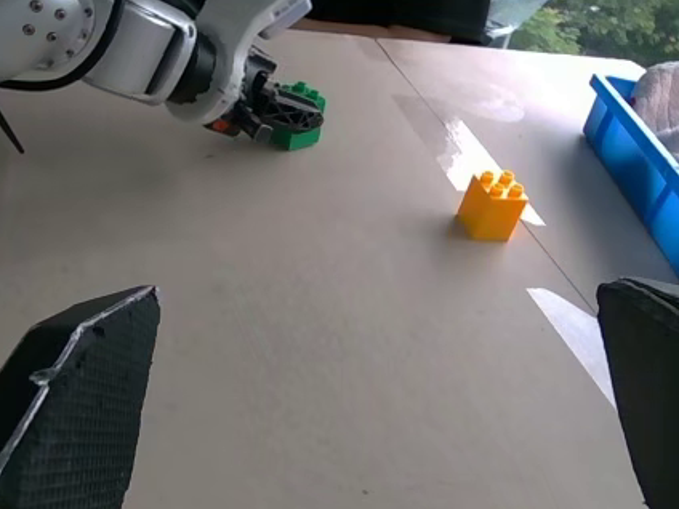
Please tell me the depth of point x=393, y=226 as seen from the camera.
Depth: 43.2 cm.

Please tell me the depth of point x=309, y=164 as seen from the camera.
Depth: 46.9 cm.

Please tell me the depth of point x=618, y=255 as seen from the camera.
Depth: 46.2 cm.

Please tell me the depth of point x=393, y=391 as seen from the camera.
Depth: 32.2 cm.

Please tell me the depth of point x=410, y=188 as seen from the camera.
Depth: 47.4 cm.

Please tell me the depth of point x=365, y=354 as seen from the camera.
Depth: 33.7 cm.

